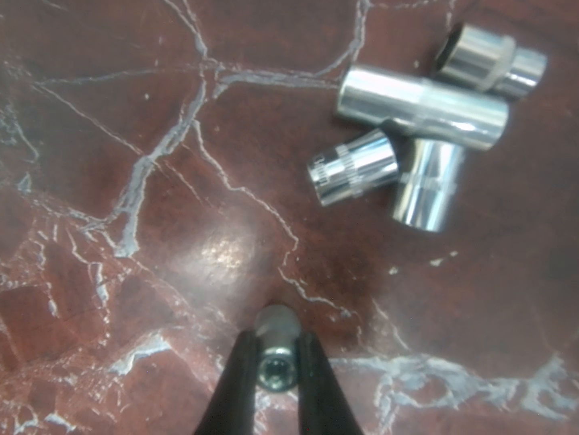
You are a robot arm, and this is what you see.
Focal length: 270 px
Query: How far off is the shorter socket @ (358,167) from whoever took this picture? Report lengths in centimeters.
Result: 8.3
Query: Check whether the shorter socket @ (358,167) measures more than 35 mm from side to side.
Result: No.
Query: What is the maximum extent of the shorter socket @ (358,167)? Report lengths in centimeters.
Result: 2.6
